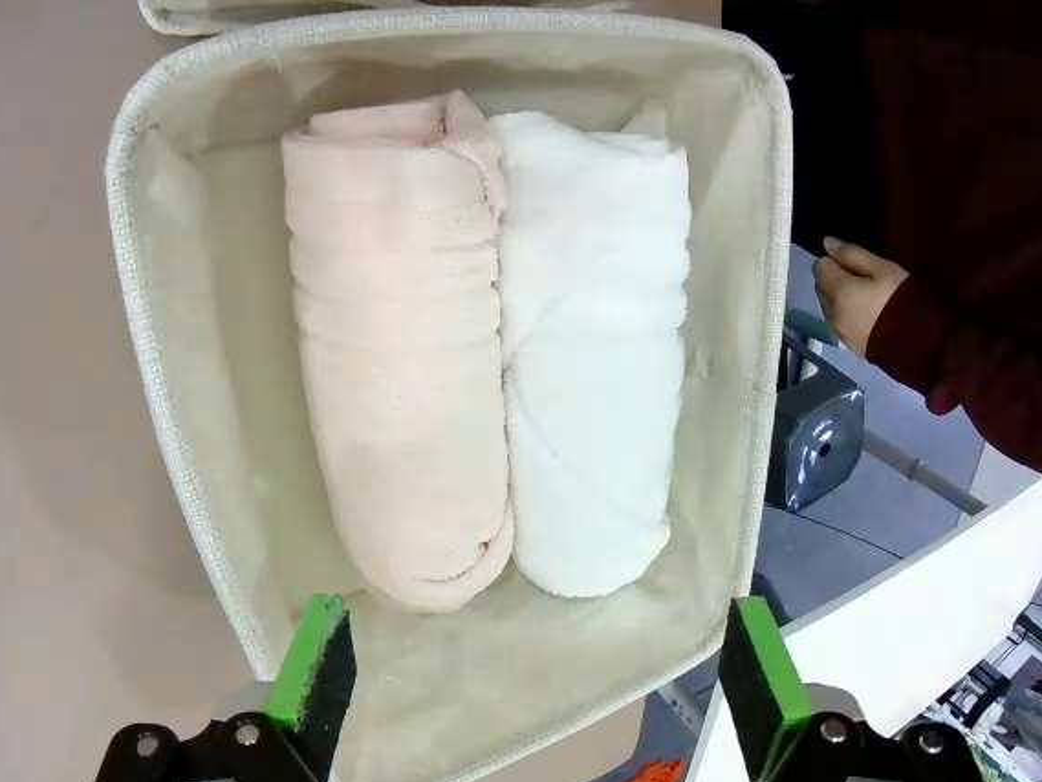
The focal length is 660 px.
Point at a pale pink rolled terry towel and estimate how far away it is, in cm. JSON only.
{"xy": [398, 350], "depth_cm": 22.0}
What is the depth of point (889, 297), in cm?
42.9
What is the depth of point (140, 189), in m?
0.13
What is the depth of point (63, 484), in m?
0.24
